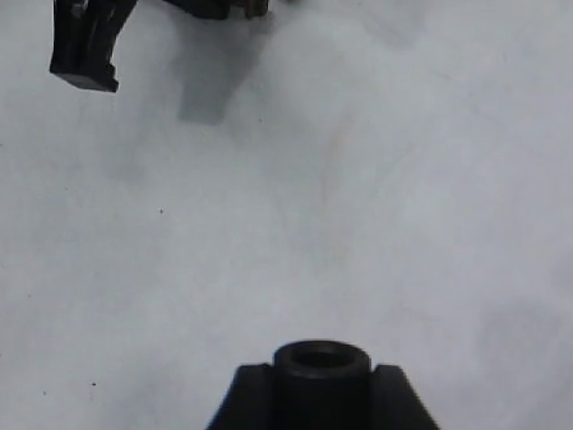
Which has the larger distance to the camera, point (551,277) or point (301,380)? point (551,277)
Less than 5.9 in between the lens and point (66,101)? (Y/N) N
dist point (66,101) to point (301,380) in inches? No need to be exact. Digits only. 11
